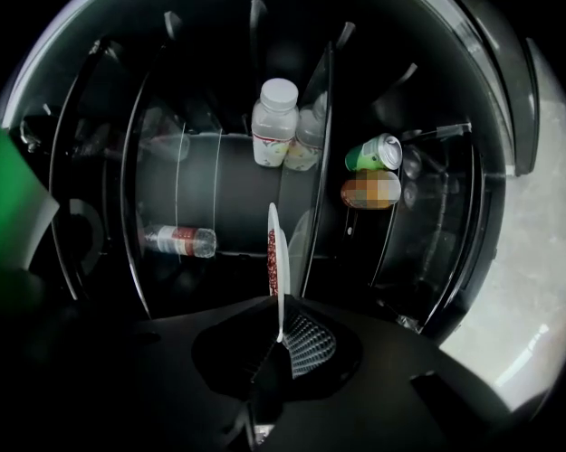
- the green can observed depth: 18 cm
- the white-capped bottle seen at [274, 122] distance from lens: 14 cm
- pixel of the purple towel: purple towel not found
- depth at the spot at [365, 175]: 22 cm
